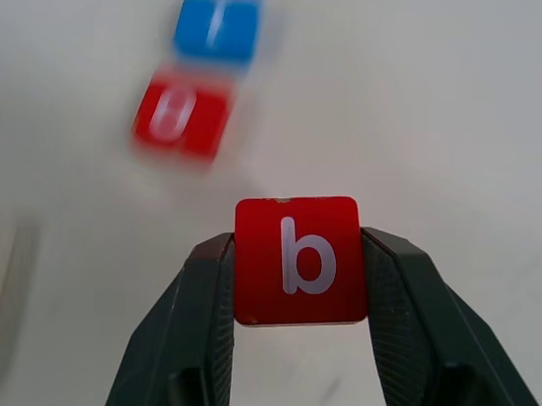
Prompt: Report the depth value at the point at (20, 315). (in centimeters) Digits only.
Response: 14.8

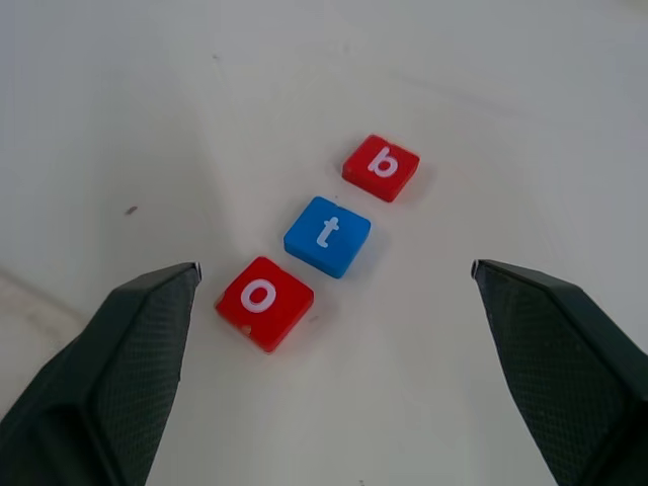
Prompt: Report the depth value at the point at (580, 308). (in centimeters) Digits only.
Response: 7.0

